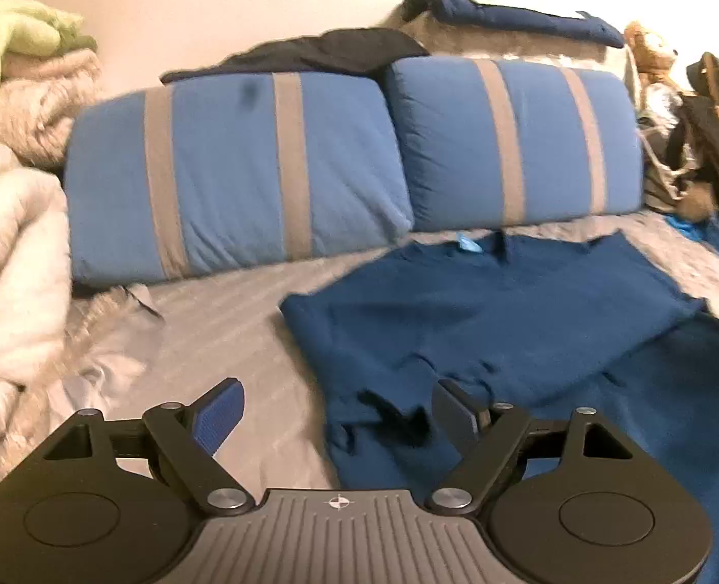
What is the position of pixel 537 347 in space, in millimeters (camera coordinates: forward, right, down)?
(333, 170, 52)

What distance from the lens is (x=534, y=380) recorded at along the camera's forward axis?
290 mm

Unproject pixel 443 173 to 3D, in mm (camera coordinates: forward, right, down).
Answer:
(612, 143, -199)

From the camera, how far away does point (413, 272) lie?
50.8 cm

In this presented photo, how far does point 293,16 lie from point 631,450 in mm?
992

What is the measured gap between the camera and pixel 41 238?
1.282ft

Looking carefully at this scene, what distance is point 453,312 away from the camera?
40.7 centimetres

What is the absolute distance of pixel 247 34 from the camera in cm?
73.7

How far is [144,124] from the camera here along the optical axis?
1.577ft

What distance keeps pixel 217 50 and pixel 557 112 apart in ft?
2.527

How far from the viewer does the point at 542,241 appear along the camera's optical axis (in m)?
0.576

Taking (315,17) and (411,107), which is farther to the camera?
(315,17)

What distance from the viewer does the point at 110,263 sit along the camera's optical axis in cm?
49.3

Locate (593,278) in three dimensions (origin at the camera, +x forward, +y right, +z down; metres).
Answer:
(0.428, 0.303, -0.018)

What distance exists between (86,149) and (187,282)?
287 mm

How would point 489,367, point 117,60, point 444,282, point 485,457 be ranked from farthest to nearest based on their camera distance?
point 117,60
point 444,282
point 489,367
point 485,457

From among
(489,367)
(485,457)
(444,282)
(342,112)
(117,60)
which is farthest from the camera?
(117,60)

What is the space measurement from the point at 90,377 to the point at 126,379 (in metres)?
0.047

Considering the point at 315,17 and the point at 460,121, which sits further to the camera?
the point at 315,17

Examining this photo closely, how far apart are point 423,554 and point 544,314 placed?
1.267 ft

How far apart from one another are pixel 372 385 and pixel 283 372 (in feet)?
0.350

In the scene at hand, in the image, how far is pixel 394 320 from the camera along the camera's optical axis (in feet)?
1.366

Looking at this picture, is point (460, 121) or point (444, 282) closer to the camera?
point (444, 282)
